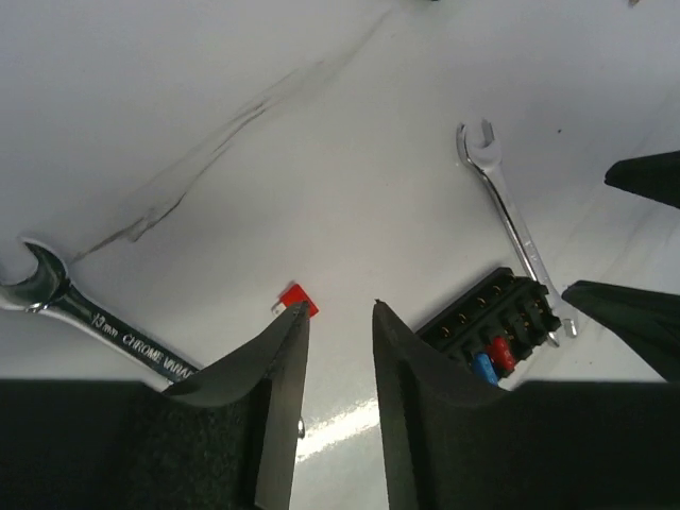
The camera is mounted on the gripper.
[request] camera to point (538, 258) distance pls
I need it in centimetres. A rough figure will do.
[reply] Roughly 29 centimetres from the viewpoint.
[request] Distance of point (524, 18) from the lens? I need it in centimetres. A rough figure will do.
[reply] 30 centimetres.
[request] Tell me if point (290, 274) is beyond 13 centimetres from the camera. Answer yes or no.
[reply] yes
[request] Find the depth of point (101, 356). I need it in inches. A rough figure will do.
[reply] About 7 inches.
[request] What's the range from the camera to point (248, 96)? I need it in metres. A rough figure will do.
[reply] I'd say 0.21 metres.
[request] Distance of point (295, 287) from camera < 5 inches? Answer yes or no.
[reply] no
